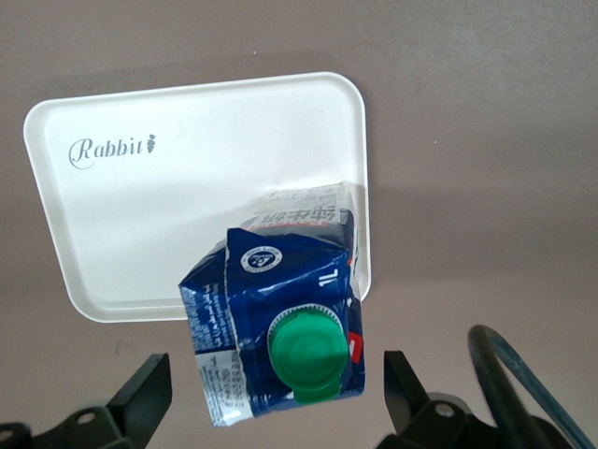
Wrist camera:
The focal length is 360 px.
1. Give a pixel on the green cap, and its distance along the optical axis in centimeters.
column 307, row 354, 13.6 cm
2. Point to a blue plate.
no blue plate visible
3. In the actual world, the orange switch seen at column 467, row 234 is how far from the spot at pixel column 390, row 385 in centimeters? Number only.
not visible
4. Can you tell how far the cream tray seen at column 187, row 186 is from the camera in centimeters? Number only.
33.5
